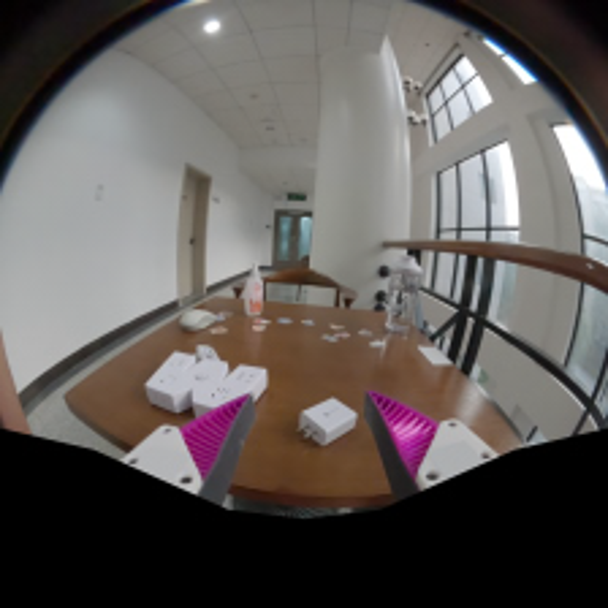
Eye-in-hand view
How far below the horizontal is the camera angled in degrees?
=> 14
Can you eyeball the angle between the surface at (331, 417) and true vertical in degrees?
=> 88
